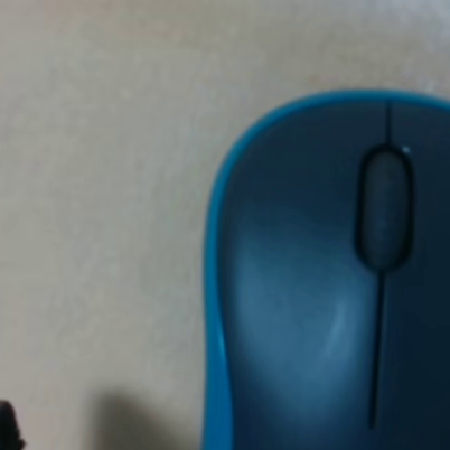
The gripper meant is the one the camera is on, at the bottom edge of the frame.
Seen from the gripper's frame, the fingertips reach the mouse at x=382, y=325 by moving 15 mm right, 26 mm up and 5 mm back.
